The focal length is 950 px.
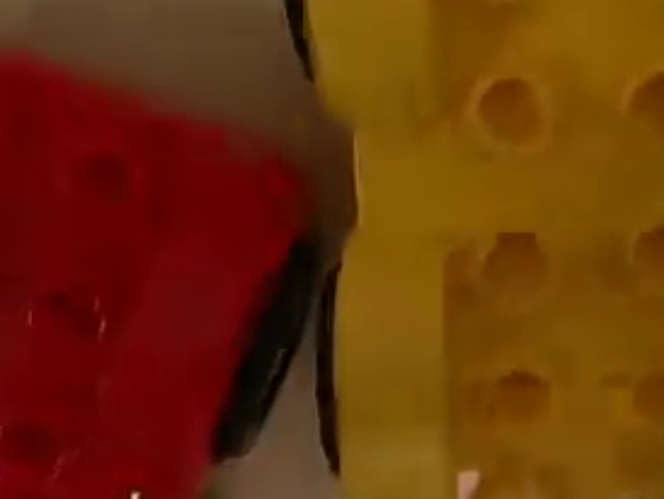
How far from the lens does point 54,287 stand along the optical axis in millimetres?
113

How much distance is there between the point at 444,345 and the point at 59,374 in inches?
1.74

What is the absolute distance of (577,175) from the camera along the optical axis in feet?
0.317

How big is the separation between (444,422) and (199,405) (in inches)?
1.11

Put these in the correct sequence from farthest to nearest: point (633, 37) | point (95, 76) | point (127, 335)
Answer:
point (95, 76) > point (127, 335) > point (633, 37)

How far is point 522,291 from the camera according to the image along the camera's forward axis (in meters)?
0.101

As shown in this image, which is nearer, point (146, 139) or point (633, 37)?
point (633, 37)

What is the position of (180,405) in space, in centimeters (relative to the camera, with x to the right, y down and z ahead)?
(-1.6, 1.7, 11.0)

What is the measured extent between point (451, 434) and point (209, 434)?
29mm

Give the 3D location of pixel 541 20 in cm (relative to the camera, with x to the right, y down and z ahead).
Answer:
(2.1, -2.3, 9.1)

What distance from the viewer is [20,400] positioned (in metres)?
0.114

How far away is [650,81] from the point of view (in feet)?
0.298

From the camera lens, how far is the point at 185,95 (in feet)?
0.429

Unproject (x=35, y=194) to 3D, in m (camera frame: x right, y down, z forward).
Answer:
(-0.032, -0.006, 0.113)

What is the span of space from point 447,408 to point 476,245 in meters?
0.018

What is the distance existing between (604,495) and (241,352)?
0.147ft

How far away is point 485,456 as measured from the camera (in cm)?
10.4

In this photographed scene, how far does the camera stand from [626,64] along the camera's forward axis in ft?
0.299

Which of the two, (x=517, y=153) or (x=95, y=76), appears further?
(x=95, y=76)

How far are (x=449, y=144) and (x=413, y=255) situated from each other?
12mm

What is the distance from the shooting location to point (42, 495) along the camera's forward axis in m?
0.116

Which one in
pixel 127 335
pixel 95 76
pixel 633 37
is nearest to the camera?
pixel 633 37
